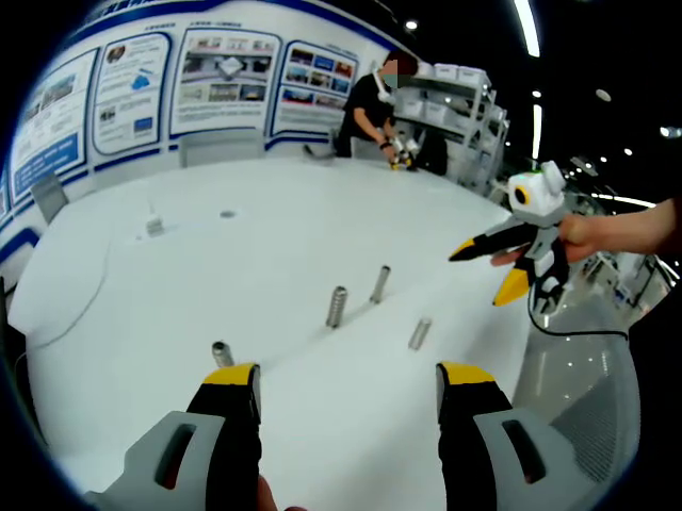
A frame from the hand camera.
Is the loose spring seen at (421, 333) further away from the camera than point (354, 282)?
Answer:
No
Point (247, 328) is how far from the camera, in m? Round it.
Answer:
Approximately 0.23m
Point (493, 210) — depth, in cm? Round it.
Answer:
Approximately 110cm
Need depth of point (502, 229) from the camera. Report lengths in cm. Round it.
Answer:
Approximately 26cm
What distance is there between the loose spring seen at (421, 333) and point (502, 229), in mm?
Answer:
Approximately 186mm
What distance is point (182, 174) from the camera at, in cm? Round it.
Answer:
Approximately 65cm
